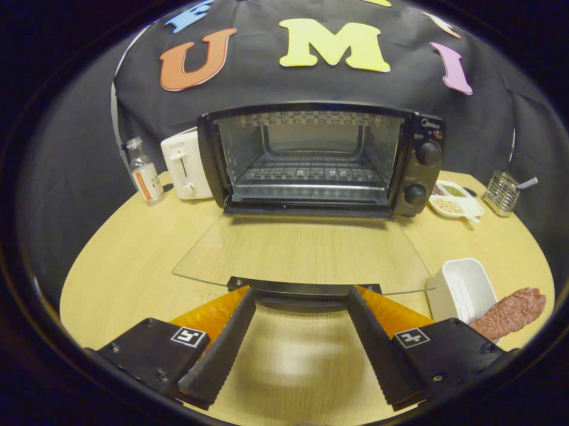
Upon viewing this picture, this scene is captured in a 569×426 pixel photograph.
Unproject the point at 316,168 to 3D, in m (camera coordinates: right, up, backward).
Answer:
(0.064, 0.104, -0.373)

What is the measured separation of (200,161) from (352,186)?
0.284m

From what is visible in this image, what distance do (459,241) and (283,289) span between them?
0.298 meters

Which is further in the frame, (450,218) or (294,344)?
(450,218)

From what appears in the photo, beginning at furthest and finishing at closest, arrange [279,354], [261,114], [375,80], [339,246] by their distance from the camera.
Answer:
[375,80], [339,246], [261,114], [279,354]

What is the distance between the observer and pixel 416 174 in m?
0.217

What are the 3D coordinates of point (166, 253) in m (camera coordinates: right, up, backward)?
(-0.197, -0.075, -0.265)

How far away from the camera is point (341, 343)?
5.16 inches

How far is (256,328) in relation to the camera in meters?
0.157

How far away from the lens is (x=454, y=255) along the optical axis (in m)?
0.191

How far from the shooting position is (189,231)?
0.310 metres

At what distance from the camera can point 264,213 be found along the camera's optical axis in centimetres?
30.0

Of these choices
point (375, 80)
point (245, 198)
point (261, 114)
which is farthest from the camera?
point (375, 80)

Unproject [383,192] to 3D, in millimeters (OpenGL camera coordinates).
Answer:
(157, 39, -276)

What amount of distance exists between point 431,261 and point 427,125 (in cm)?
21.3

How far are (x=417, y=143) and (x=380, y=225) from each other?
160 millimetres

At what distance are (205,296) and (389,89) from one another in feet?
2.453

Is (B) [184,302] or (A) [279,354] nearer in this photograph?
(A) [279,354]

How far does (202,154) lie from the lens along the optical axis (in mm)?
257

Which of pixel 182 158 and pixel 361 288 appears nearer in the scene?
pixel 361 288

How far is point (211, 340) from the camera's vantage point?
7.1cm

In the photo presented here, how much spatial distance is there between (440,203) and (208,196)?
0.482 meters

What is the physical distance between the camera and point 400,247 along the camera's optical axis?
0.764ft
